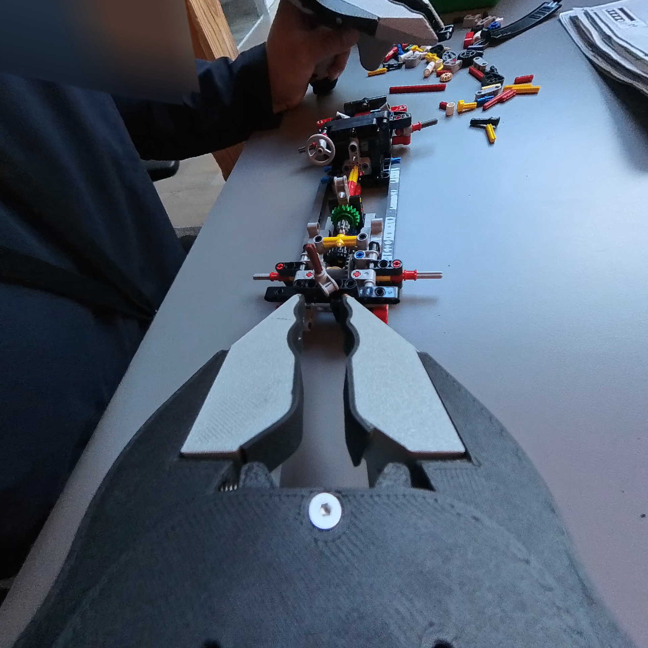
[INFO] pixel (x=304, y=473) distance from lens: 15.0 cm
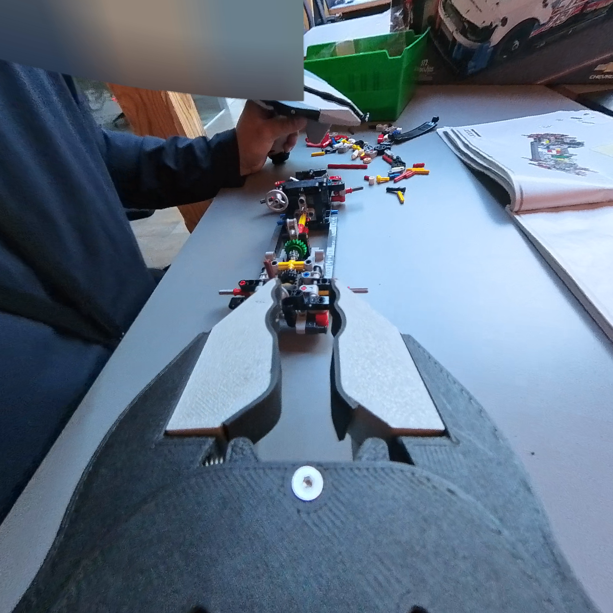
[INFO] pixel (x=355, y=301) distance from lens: 11.4 cm
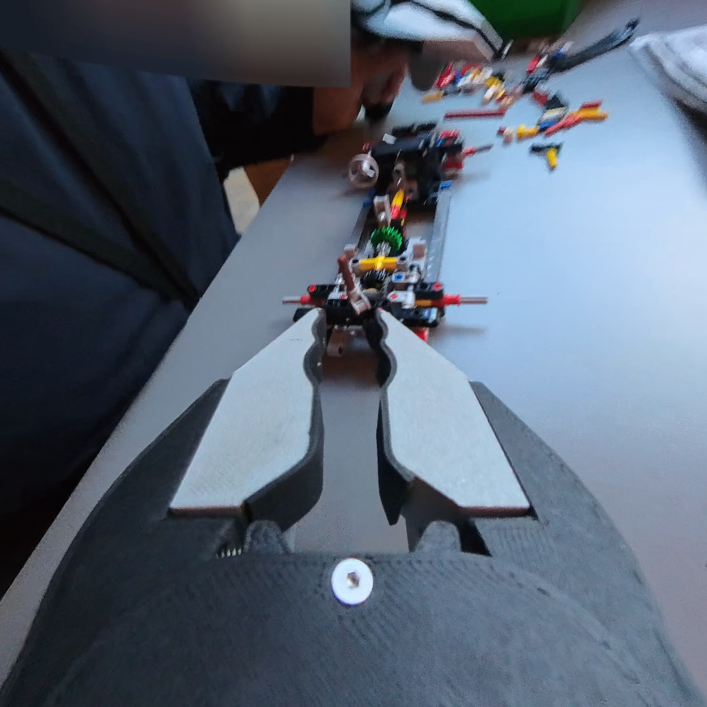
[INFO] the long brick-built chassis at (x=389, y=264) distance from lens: 22.3 cm
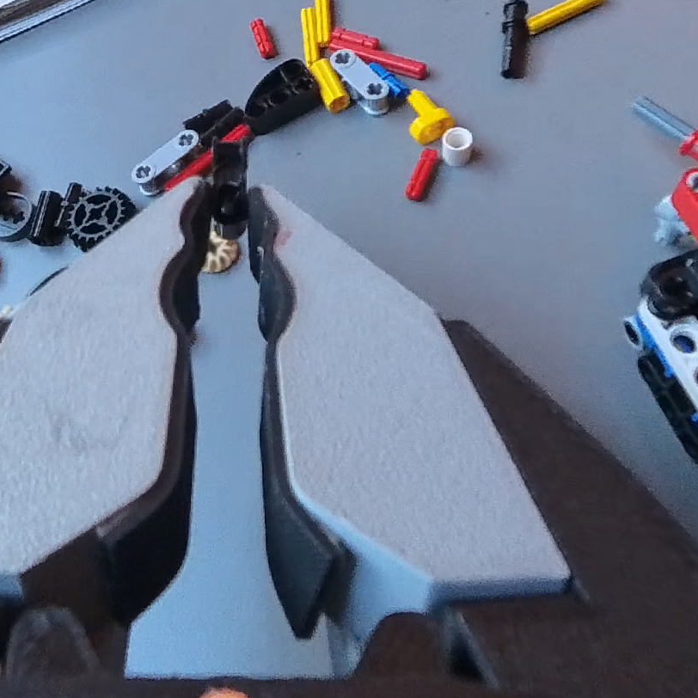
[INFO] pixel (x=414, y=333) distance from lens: 9.7 cm
